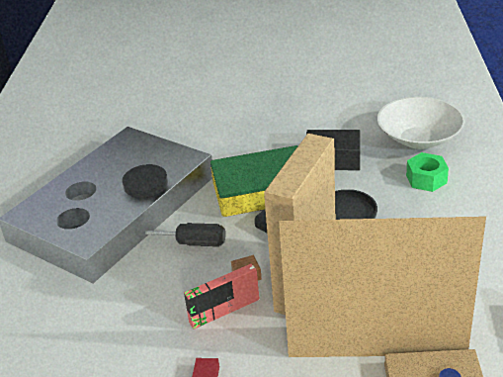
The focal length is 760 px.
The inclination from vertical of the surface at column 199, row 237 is 22 degrees.
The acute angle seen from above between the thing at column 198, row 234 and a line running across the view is 9 degrees.
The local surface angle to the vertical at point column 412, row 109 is 45 degrees.
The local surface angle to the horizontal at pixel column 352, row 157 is 90 degrees.
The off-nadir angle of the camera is 53 degrees.
